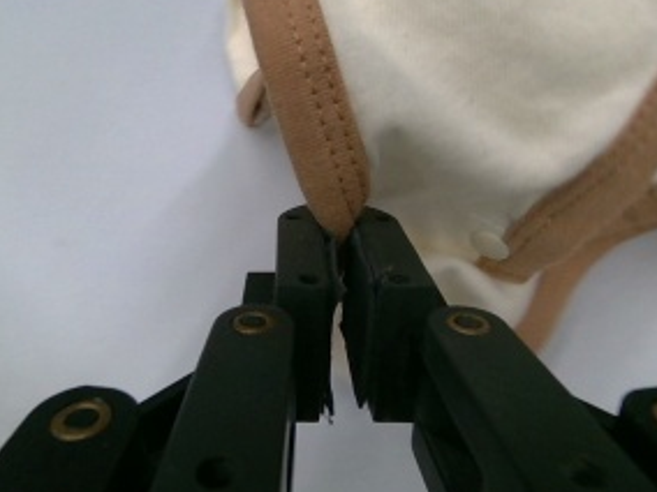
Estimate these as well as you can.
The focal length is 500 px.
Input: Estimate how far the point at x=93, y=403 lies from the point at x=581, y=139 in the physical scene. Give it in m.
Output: 0.113 m.
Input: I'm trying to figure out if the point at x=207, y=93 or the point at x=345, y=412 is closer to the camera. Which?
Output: The point at x=345, y=412.
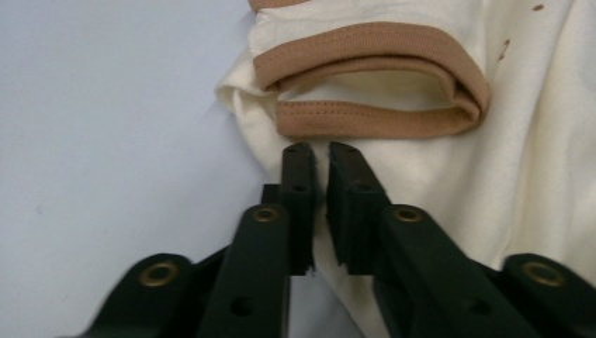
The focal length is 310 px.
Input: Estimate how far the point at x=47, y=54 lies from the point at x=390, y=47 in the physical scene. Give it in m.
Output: 0.164 m.
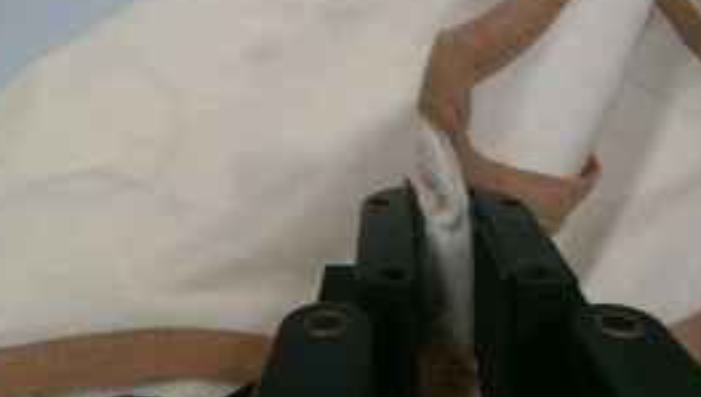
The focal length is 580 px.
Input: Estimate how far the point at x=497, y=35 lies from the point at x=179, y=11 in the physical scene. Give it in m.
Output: 0.121 m.
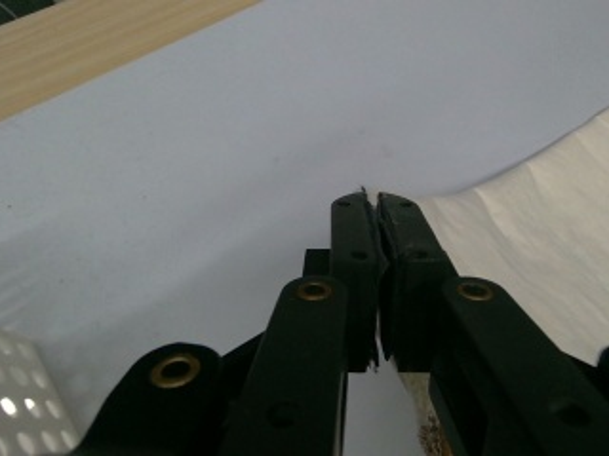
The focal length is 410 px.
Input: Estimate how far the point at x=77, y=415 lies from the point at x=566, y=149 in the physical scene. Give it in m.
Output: 0.298 m.
